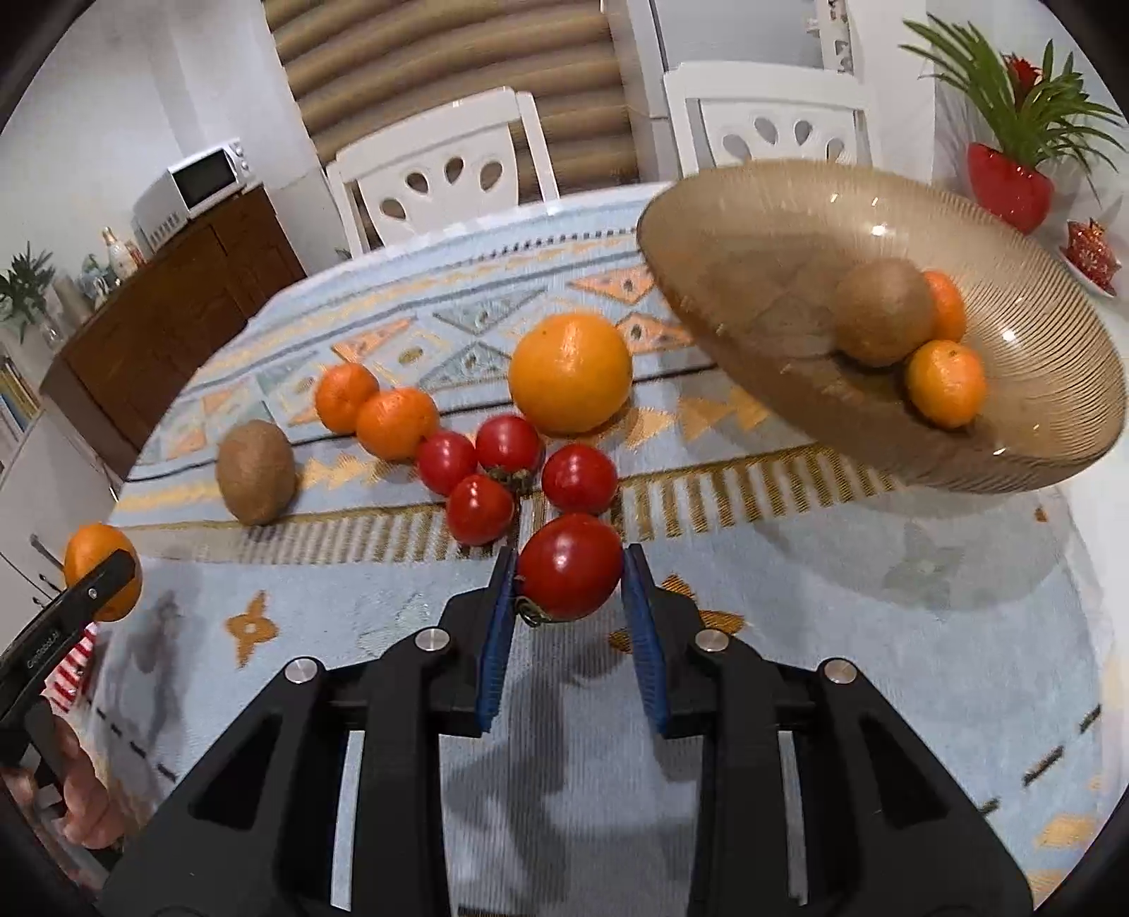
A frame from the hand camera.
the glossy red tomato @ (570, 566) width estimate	3 centimetres
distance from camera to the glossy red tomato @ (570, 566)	11 centimetres
